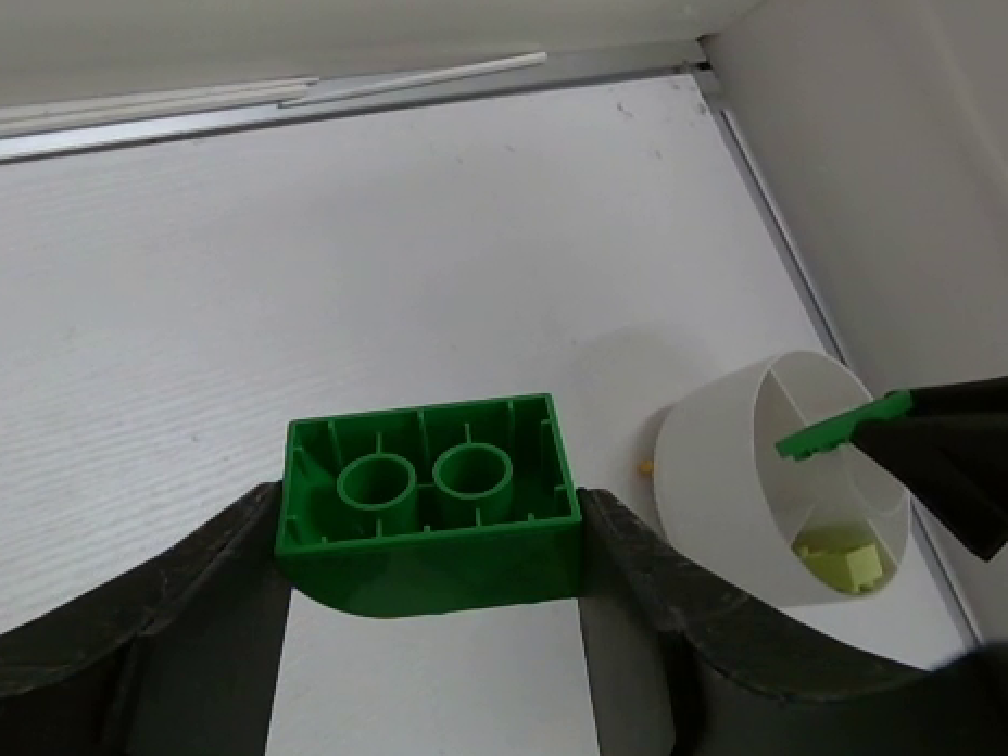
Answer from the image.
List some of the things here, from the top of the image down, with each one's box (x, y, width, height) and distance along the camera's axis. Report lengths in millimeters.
- white cup: [654, 352, 256, 254], 469 mm
- yellow-green block: [793, 528, 93, 65], 481 mm

